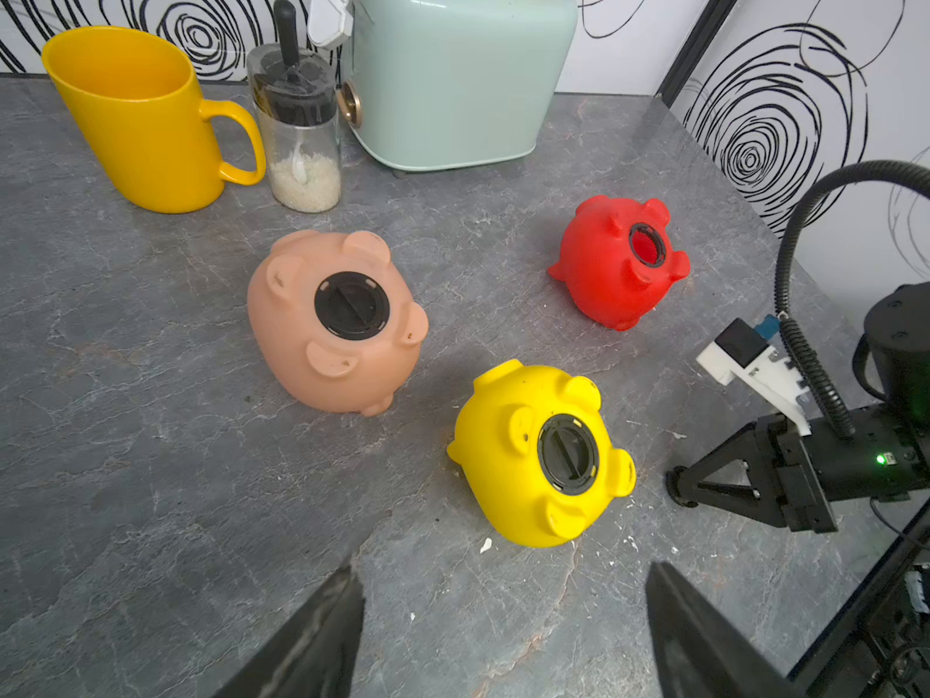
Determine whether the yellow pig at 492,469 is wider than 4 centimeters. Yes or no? Yes.
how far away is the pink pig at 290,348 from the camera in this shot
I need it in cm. About 23.1 centimeters from the camera.
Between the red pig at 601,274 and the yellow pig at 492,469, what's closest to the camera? That would be the yellow pig.
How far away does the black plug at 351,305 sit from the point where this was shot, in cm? I'd estimate 24.6 centimeters.
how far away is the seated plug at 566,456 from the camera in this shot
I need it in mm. The camera is 247 millimeters from the seated plug at 566,456.
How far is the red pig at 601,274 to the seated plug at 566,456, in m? ~0.180 meters
